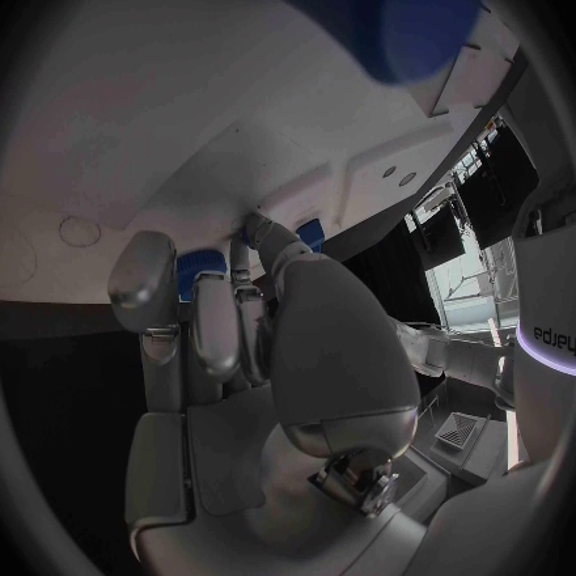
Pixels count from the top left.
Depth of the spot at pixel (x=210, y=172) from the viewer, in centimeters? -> 7.0 cm
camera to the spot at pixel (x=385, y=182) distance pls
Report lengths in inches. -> 5.7 in
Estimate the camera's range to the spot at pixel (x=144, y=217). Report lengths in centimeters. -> 6.9 cm
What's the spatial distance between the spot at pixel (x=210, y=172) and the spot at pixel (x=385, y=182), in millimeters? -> 155 mm
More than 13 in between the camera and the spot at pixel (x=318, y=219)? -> no
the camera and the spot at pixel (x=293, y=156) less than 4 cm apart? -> no
